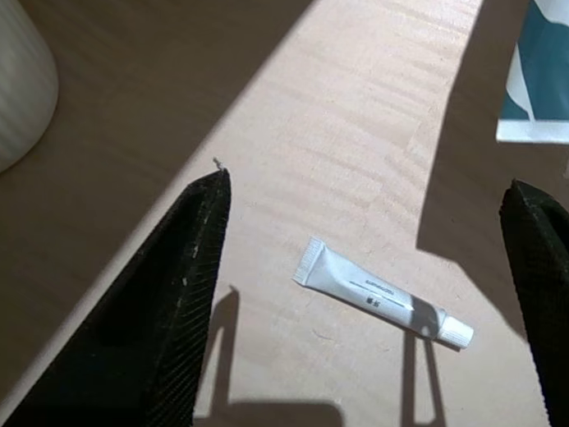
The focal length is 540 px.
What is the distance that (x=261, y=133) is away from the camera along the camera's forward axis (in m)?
0.243

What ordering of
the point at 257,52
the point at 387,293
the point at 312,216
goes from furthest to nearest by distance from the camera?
the point at 257,52
the point at 312,216
the point at 387,293

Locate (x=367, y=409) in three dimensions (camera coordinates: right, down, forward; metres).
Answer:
(0.032, 0.075, 0.204)

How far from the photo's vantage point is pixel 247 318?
8.48 inches

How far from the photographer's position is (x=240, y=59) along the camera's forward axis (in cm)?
25.7

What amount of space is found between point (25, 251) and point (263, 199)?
3.88 inches

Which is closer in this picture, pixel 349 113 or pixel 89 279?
pixel 89 279

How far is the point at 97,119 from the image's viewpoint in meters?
0.246

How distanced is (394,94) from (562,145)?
8.2 cm

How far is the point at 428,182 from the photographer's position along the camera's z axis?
0.769ft

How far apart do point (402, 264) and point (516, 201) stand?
11.2 centimetres

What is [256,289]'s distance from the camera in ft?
0.719

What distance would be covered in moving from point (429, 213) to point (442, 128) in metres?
0.043

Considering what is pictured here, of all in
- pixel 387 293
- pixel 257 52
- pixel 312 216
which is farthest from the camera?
pixel 257 52

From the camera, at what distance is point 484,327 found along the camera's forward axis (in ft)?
0.700

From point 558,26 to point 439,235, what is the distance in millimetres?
109

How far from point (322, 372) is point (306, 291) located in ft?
0.106

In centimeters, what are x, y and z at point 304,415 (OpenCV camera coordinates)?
(0.8, 7.6, 20.3)

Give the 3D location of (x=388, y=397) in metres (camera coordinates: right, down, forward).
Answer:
(0.041, 0.071, 0.205)

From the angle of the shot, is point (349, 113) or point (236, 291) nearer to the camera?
point (236, 291)

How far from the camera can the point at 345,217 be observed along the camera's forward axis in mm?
229

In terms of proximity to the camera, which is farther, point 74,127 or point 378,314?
point 74,127

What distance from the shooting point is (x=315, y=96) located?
0.819 ft
